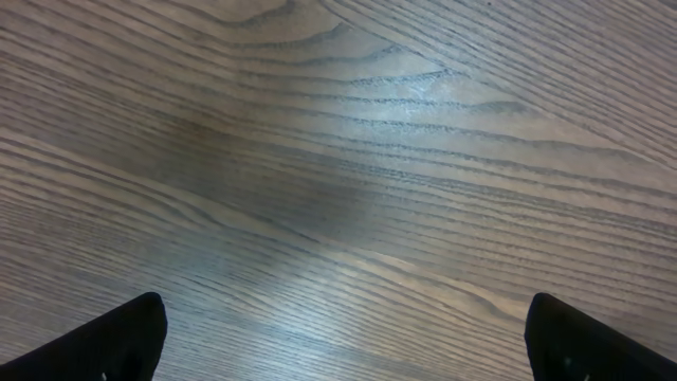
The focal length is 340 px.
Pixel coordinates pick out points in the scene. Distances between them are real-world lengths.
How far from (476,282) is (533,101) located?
4.90 inches

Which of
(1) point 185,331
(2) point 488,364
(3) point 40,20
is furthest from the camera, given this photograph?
(2) point 488,364

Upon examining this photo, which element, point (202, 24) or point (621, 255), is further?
point (621, 255)

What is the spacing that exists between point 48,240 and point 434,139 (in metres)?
0.241

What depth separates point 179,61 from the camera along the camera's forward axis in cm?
18.7

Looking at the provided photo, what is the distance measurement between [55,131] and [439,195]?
228 mm

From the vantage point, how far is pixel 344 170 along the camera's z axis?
211 mm

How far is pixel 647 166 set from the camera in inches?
9.03

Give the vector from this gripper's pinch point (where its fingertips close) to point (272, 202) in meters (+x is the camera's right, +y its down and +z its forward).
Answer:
(-0.040, -0.027, 0.116)

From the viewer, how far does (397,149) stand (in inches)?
8.28

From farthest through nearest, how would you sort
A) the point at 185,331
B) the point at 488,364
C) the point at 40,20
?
1. the point at 488,364
2. the point at 185,331
3. the point at 40,20

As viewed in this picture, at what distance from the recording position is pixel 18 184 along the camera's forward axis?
0.195 meters

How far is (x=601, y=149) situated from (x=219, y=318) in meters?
0.275

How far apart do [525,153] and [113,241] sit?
0.263m

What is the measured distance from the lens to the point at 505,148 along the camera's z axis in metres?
0.217

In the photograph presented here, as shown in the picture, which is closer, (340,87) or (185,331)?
(340,87)

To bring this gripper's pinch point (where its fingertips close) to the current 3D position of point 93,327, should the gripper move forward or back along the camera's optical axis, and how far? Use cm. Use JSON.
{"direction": "back", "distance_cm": 2.2}

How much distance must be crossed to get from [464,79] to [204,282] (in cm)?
20.4

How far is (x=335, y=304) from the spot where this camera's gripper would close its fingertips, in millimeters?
143

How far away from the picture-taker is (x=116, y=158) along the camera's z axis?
0.196 metres

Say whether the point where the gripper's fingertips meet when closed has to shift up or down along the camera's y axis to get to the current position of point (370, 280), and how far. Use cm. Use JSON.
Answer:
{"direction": "down", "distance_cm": 2.6}

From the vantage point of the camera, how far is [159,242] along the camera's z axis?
21.1 centimetres

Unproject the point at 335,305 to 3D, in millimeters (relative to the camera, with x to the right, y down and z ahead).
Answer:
(-3, 77, 233)

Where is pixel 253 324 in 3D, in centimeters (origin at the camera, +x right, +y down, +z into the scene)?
(-5.8, 8.9, 23.0)

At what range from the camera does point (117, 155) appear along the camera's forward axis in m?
0.196

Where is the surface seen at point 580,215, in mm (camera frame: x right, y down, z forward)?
(165, 16, 233)

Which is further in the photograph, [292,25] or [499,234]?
[499,234]
